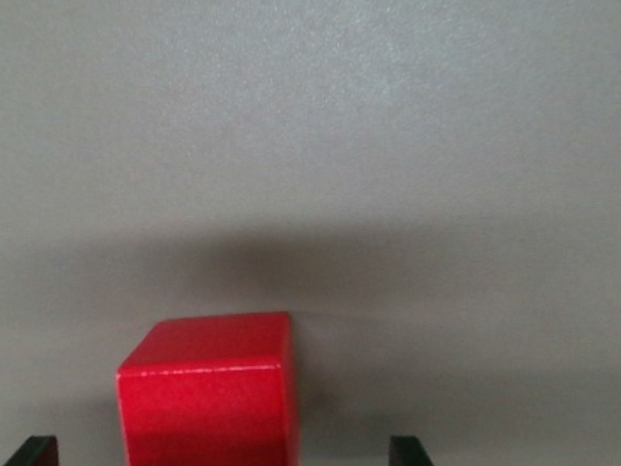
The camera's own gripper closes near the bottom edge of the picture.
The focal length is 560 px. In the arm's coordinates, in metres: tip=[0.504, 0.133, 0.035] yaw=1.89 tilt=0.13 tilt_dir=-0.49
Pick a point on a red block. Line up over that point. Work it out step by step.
Red block: at (206, 384)
Spot straight below the gripper: (225, 449)
Gap right in the image ≈ -0.002 m
Gap up in the image ≈ 0.027 m
Image right, in the arm's axes = (cos(yaw), sin(yaw)) = (cos(1.89), sin(1.89)) = (-0.314, 0.949)
Image up, in the arm's axes = (-sin(yaw), cos(yaw)) = (-0.949, -0.314)
Move = gap right · image right + gap up · image up = -0.002 · (-0.314, 0.949) + 0.027 · (-0.949, -0.314) = (-0.025, -0.010) m
New position = tip + move = (0.504, 0.133) + (-0.025, -0.010) = (0.479, 0.123) m
Distance to move = √((-0.025)² + (-0.010)²) = 0.027 m
Already lined up (within 0.02 m)? 0.027 ≥ 0.02, so no
